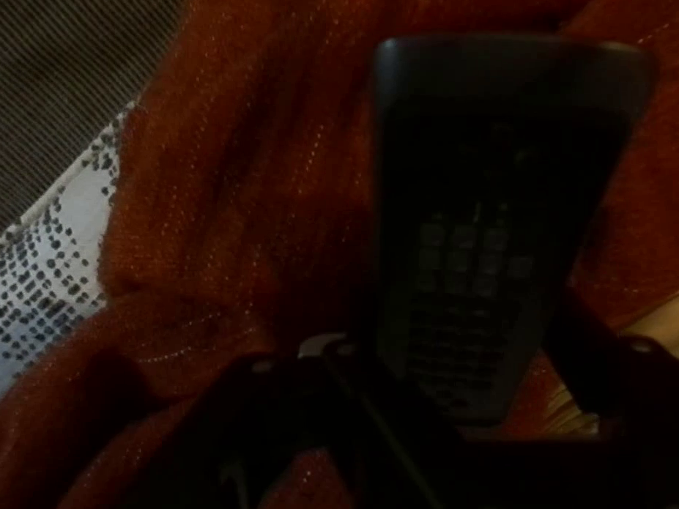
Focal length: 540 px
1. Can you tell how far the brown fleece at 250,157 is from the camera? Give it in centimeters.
Roughly 24.7 cm
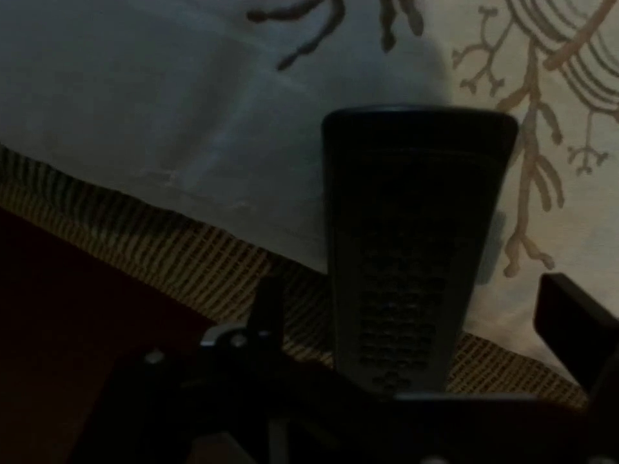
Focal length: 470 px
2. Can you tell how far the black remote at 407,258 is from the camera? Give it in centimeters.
Roughly 15.1 cm
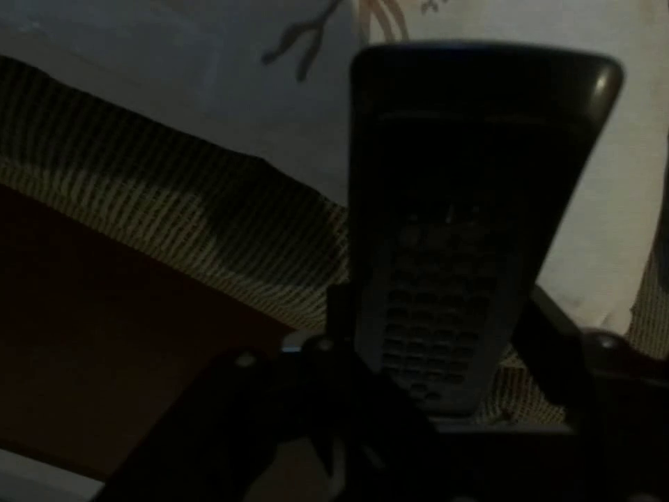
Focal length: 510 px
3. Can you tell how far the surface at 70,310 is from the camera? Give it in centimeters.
Roughly 48.5 cm
